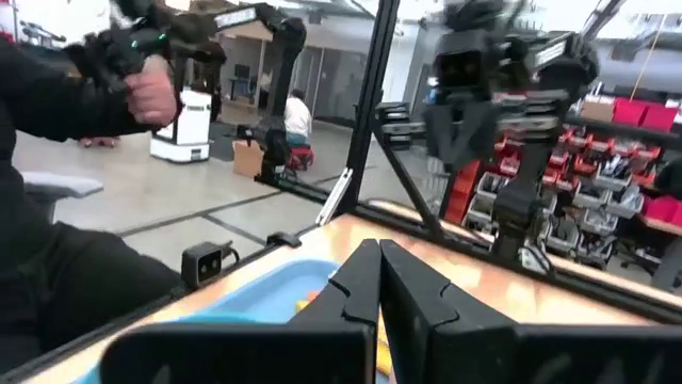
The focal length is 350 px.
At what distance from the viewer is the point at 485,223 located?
82.73 inches

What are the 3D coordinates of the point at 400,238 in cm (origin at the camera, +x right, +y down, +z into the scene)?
(11.7, 9.2, 70.0)

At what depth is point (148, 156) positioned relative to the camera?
332.8 centimetres

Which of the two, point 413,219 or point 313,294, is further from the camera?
point 413,219

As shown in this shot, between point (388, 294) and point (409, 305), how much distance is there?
0.058 feet

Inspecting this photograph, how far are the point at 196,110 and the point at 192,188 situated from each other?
86.3cm

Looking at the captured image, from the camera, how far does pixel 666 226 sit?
5.262 feet

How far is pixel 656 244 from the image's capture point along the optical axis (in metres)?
1.89

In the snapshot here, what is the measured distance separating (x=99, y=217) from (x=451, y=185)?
2.22 metres

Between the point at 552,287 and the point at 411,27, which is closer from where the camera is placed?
the point at 552,287

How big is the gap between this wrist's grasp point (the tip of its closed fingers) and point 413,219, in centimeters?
67.7

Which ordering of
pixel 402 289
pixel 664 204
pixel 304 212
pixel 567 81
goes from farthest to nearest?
pixel 304 212 → pixel 664 204 → pixel 567 81 → pixel 402 289

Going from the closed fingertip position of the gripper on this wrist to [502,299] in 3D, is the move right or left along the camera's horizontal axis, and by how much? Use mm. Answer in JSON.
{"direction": "right", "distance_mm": 244}

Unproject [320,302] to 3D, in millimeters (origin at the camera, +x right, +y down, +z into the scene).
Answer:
(-4, 21, 65)

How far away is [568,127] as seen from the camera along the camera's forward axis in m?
1.78

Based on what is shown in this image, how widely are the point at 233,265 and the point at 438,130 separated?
0.33 meters

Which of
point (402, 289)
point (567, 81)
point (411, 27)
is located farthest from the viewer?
point (411, 27)

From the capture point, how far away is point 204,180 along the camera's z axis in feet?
9.71

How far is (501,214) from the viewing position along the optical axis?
656 mm

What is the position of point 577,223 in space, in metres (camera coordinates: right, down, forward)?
(1.238, 0.161, 1.799)

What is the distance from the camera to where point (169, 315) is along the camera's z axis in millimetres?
368

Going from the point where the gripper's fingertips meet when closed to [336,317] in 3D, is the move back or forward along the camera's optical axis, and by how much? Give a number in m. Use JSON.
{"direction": "back", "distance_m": 0.050}

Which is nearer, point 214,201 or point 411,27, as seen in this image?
point 214,201

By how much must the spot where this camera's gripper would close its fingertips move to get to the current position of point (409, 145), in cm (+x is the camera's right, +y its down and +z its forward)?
(6.9, -7.5, 30.0)

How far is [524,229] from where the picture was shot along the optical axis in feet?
2.09

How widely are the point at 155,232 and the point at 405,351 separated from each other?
221.5 cm

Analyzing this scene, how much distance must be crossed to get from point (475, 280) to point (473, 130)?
340 mm
